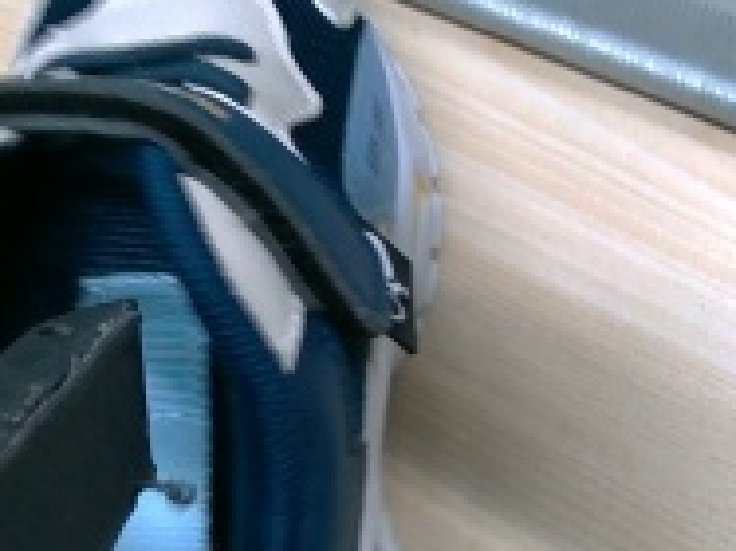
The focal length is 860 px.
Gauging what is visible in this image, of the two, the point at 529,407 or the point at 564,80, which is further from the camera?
the point at 564,80

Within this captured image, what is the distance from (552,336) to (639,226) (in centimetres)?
3.4

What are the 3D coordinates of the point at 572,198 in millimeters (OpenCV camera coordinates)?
(48, -18, 201)

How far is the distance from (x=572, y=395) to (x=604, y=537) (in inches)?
1.17

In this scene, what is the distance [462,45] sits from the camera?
8.77 inches

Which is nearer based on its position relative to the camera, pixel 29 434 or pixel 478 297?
pixel 29 434

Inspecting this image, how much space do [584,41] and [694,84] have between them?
0.028 metres

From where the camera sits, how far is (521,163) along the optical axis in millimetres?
206

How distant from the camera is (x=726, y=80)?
19.8cm

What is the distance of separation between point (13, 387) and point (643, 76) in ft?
0.558

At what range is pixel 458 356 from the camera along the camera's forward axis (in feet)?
0.618

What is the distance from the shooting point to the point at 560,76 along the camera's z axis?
0.706 ft

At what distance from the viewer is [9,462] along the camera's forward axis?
67mm

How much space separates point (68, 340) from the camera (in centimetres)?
8.6

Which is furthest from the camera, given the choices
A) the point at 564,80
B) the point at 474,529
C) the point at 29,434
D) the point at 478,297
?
the point at 564,80

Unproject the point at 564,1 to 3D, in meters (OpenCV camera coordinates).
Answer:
(0.050, -0.069, 0.215)

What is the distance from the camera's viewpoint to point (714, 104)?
0.651 feet
